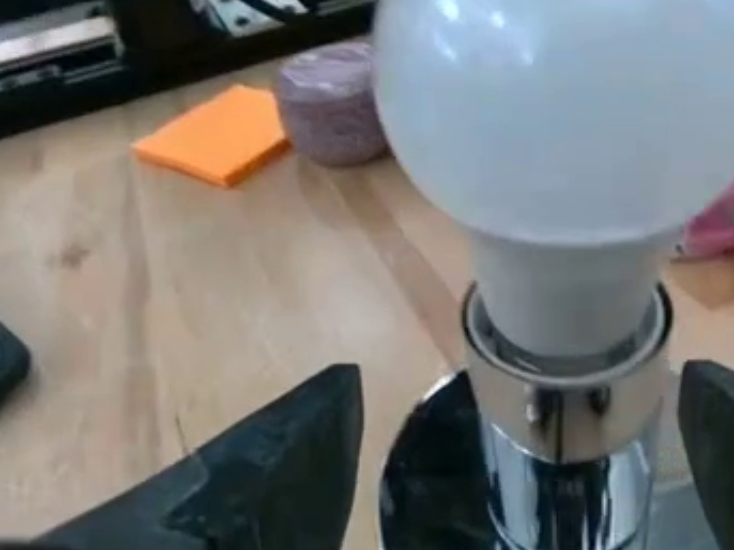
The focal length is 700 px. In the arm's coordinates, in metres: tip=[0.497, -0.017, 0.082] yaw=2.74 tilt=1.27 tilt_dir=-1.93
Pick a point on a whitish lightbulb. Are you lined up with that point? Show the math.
Whitish lightbulb: pixel (576, 69)
Going straight down, the gripper lands at: (531, 398)
Error right in the picture ≈ 0.007 m
Error up in the picture ≈ -0.010 m (measured parallel to the ground, though from here the point appears above the landing spot)
Picture right, in the arm's axes = (cos(yaw), sin(yaw)) = (cos(2.74), sin(2.74)) = (-0.920, 0.391)
Picture up, in the arm's axes = (-sin(yaw), cos(yaw)) = (-0.391, -0.920)
Move = error right * picture right + error up * picture up = 0.007 * (-0.920, 0.391) + (-0.010) * (-0.391, -0.920) = (-0.003, 0.012) m
New position = tip + move = (0.497, -0.017) + (-0.003, 0.012) = (0.494, -0.005) m
Length of the move = sqrt((-0.003)^2 + 0.012^2) = 0.012 m
Lined up (within 0.02 m)? 0.012 < 0.02, so yes
